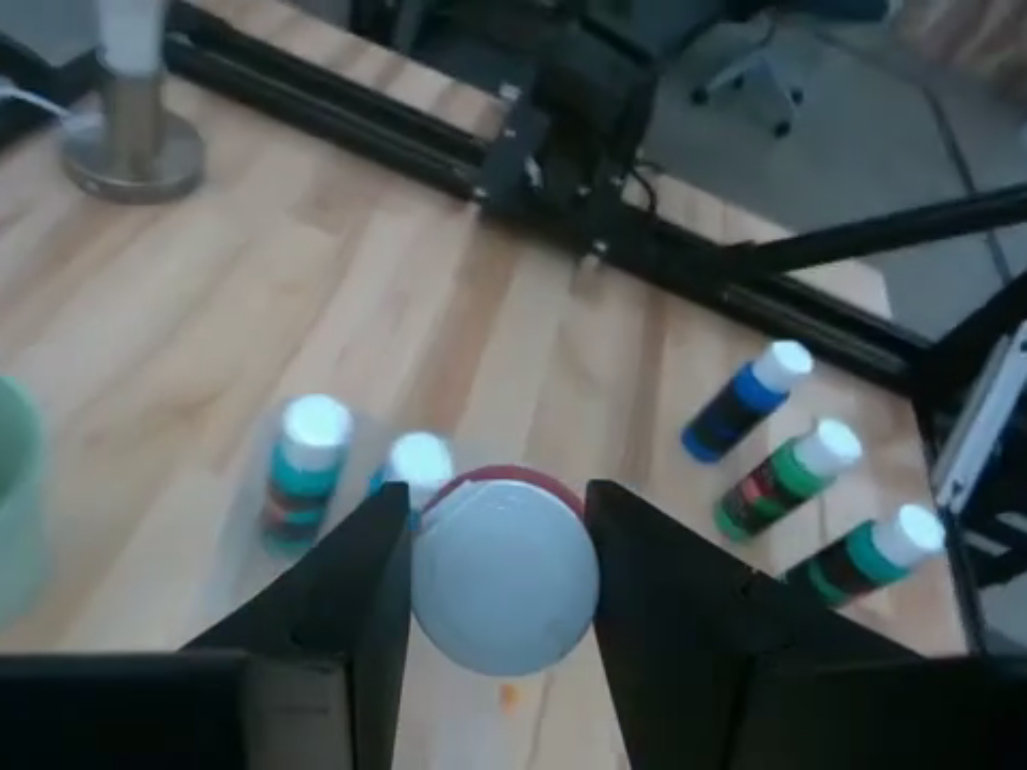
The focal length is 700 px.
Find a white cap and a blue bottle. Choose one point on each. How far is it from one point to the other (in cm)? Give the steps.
White cap: at (831, 445), depth ~ 38.1 cm
Blue bottle: at (754, 394), depth ~ 43.2 cm
Gap in the image plane ~ 3.5 cm
Depth gap = 43.2 - 38.1 = 5.1 cm
Distance = sqrt(gap in the image plane**2 + depth gap**2) = sqrt(3.5**2 + 5.1**2) = 6.2 cm
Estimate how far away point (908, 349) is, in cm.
60.4
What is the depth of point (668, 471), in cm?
46.8
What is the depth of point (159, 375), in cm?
40.0
